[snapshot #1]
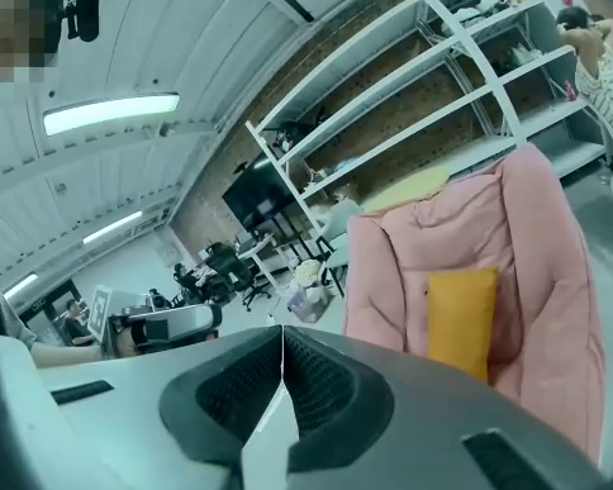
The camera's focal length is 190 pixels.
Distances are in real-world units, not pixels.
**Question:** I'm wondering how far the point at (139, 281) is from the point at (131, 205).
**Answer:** ~1.96 m

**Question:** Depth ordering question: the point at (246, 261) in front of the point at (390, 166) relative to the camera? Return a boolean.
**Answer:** false

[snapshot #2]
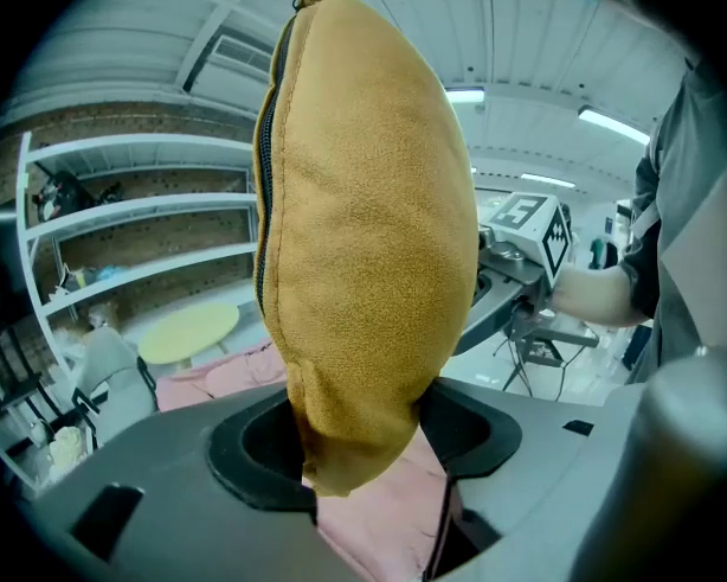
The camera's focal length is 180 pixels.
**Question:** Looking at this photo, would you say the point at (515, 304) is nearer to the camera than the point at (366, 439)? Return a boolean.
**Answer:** false

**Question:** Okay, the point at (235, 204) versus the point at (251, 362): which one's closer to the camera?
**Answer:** the point at (251, 362)

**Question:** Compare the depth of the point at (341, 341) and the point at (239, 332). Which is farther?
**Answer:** the point at (239, 332)

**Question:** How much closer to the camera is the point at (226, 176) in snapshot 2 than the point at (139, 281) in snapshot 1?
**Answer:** 2.21 m

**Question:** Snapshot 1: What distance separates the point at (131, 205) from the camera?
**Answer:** ~2.82 m

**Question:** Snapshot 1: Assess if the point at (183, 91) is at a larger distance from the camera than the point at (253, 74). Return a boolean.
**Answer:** false

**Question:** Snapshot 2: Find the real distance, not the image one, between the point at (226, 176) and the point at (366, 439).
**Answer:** ~2.33 m

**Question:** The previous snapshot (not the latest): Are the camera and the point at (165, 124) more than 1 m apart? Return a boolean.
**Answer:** true

